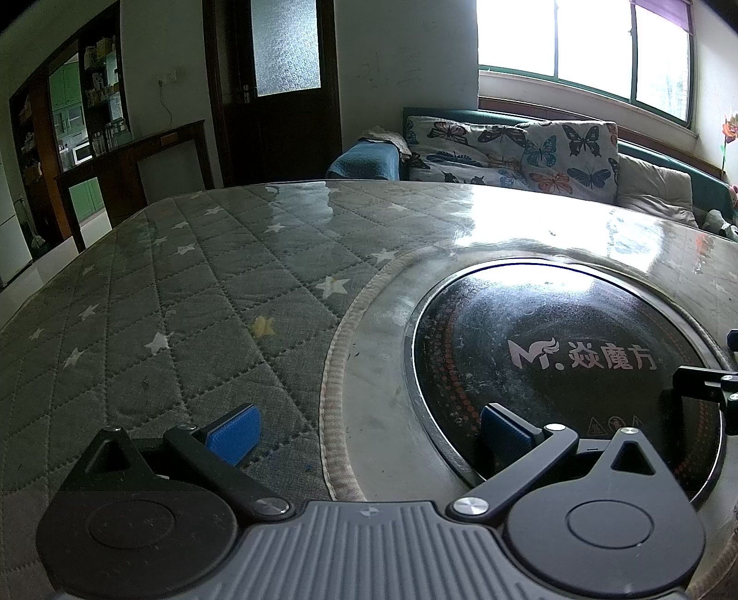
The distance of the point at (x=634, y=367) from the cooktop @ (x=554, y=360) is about 6.5 cm.
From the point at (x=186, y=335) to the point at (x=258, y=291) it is 6.5 cm.
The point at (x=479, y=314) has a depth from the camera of 22.5 cm.
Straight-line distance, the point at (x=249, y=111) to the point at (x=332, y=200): 220.0 cm.
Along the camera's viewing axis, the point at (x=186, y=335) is 20.9 cm out.
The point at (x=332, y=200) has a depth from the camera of 41.2 cm.
